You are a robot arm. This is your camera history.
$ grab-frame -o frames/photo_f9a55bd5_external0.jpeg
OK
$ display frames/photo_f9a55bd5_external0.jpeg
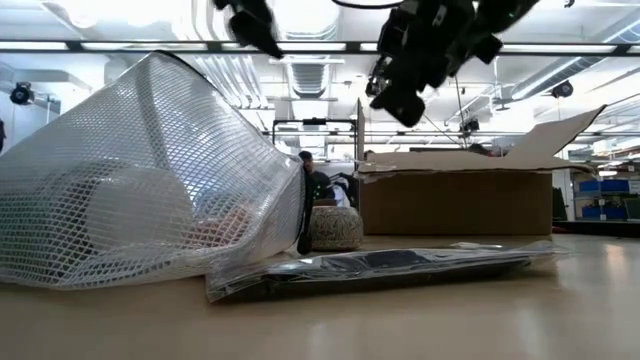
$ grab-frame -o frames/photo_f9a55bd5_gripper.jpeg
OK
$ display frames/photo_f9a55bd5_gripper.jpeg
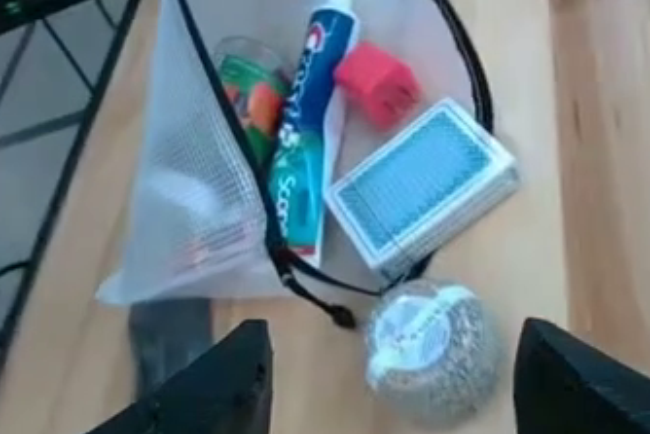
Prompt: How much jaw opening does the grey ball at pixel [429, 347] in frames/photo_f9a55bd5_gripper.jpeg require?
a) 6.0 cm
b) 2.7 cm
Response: a)

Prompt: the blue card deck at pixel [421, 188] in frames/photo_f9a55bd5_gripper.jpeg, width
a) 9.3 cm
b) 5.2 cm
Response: a)

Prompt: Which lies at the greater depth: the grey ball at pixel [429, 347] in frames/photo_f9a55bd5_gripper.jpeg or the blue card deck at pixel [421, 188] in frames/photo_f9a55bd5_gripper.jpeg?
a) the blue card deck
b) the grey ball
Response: a)

